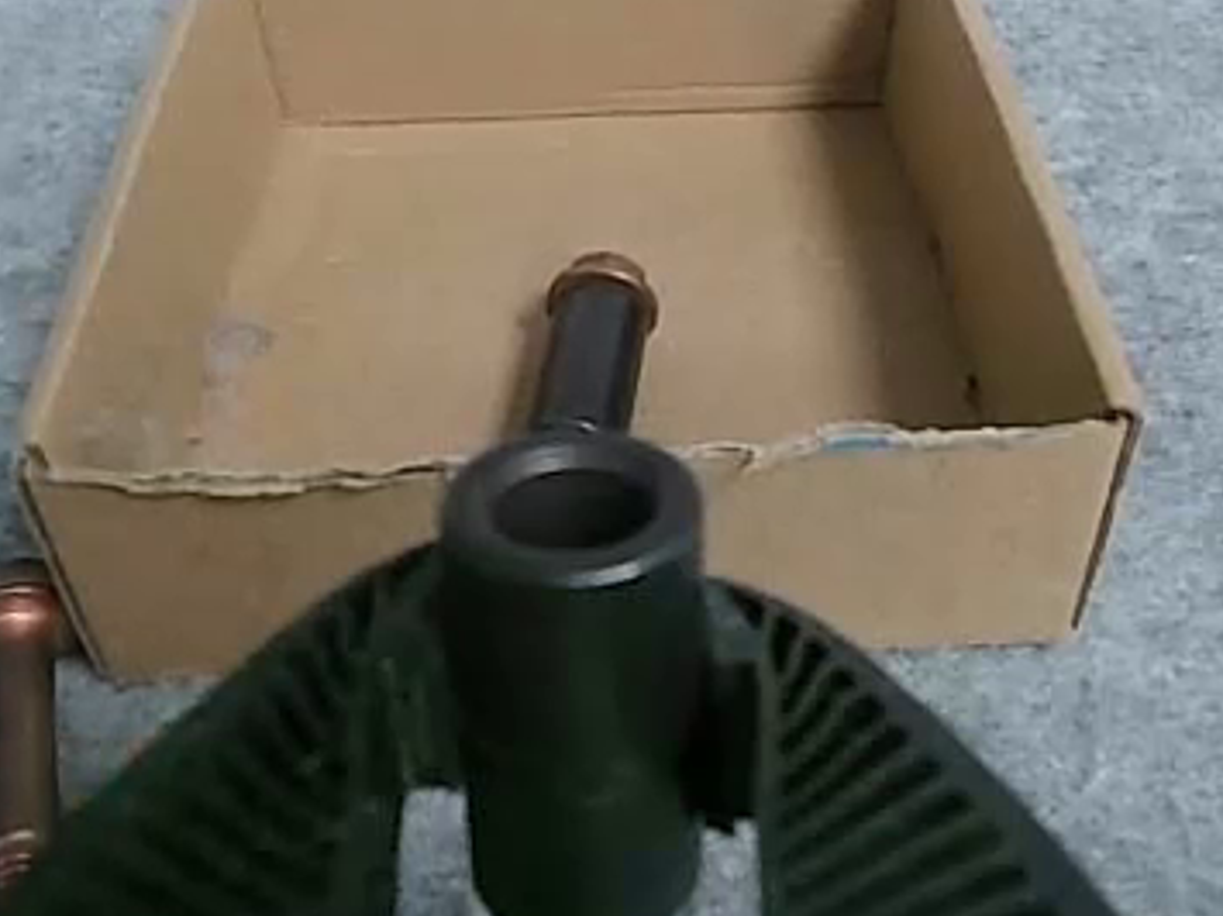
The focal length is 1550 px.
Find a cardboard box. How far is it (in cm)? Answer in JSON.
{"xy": [391, 125], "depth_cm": 35.9}
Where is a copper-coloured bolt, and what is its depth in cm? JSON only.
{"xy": [8, 628], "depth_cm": 23.6}
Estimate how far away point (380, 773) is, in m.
0.100
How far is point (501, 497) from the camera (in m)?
0.117
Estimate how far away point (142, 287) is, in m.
0.257
